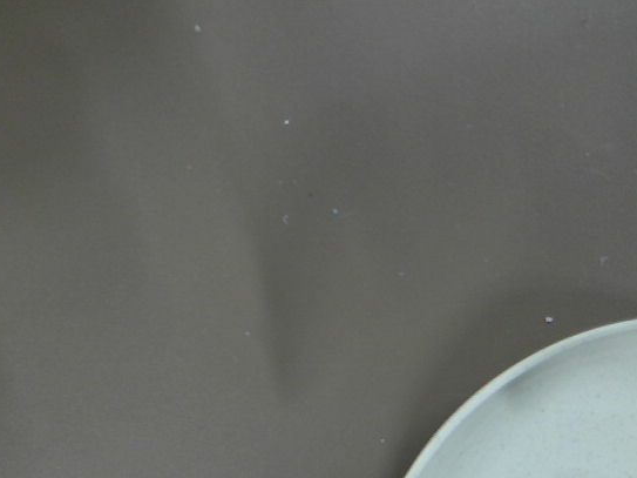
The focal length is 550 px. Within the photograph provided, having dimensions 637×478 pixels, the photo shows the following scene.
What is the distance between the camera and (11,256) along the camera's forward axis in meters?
0.19

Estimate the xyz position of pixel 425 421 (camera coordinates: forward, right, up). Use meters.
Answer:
(0.195, 0.038, -0.065)

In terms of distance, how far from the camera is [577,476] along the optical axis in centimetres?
19.2

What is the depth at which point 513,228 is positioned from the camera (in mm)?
198

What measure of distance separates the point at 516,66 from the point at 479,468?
0.469 feet

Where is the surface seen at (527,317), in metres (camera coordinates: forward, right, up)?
(0.198, 0.075, -0.028)

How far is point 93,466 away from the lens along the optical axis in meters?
0.19

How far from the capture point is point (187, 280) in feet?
0.63

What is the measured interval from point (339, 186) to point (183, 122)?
2.34 inches

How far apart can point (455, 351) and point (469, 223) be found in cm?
4.6

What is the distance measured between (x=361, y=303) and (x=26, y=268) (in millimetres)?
118

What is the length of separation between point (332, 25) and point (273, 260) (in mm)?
87

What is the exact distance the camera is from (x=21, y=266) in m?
0.19

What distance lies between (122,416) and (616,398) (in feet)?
0.57

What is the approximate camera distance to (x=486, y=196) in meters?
0.20

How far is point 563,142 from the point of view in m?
0.20

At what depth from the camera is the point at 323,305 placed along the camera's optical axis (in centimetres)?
19.4

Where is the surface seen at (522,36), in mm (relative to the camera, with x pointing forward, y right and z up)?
(200, 74, 73)
